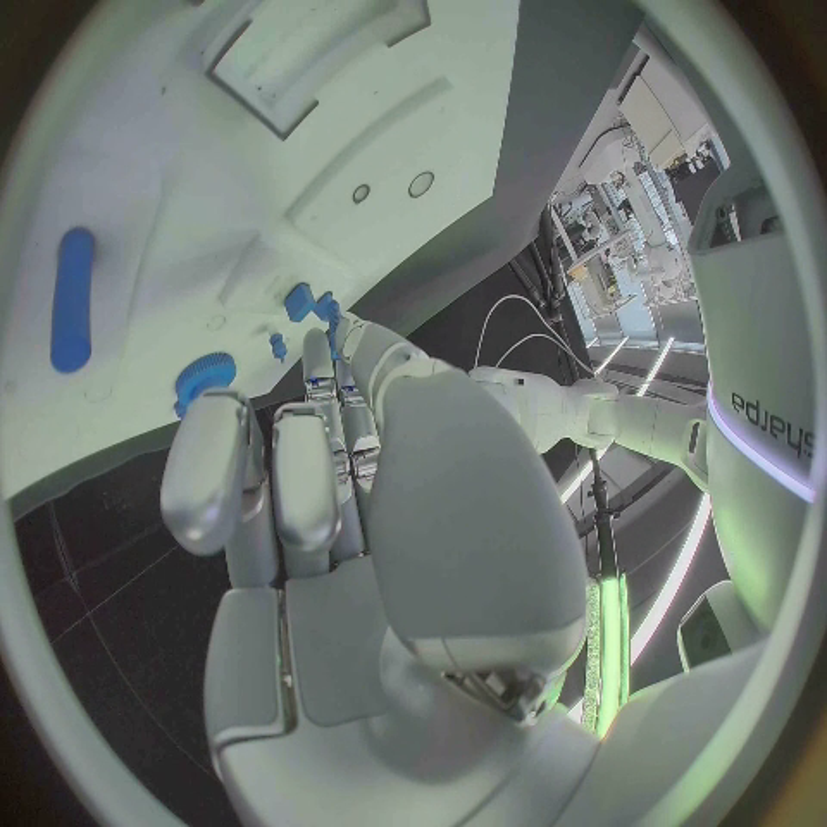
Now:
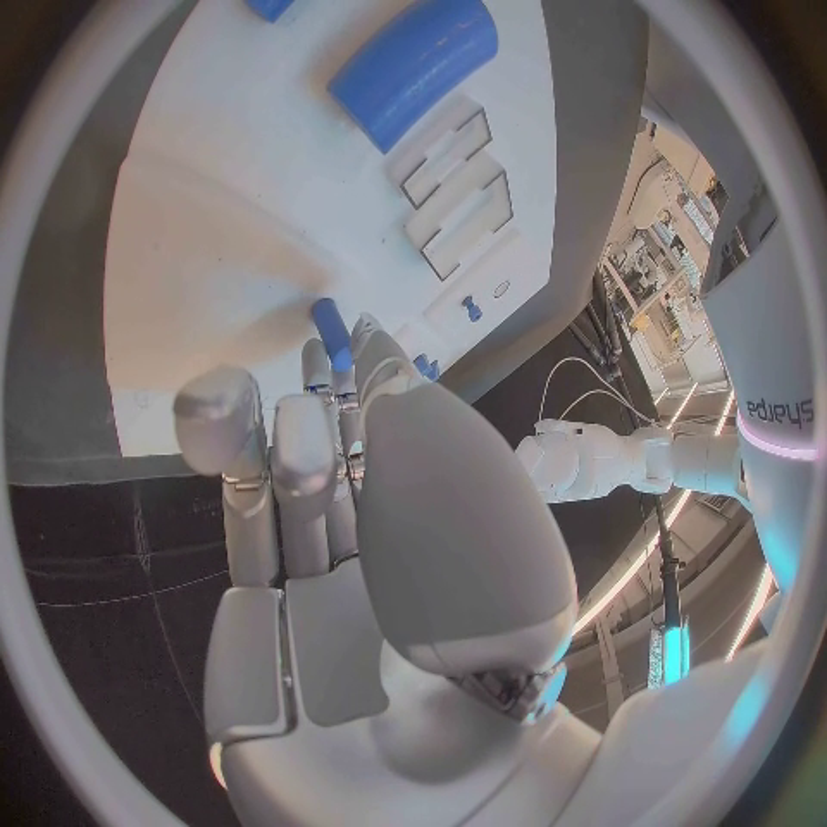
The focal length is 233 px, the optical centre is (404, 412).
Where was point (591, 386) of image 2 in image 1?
[533, 329]
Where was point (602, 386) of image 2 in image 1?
[544, 330]
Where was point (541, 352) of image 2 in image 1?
[478, 288]
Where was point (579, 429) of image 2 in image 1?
[521, 380]
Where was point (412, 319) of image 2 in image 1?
[273, 232]
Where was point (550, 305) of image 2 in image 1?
[492, 233]
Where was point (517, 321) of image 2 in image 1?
[450, 245]
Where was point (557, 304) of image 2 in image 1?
[501, 232]
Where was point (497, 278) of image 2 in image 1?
[417, 169]
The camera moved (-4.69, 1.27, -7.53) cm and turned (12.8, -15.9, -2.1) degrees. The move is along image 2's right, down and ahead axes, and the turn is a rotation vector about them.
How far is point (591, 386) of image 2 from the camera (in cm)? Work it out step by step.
In image 1: (533, 329)
Lens distortion: too large to triangulate
Depth by eye ≈ 60.7 cm
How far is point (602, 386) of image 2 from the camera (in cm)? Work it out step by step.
In image 1: (544, 330)
Lens distortion: too large to triangulate
Depth by eye ≈ 59.4 cm
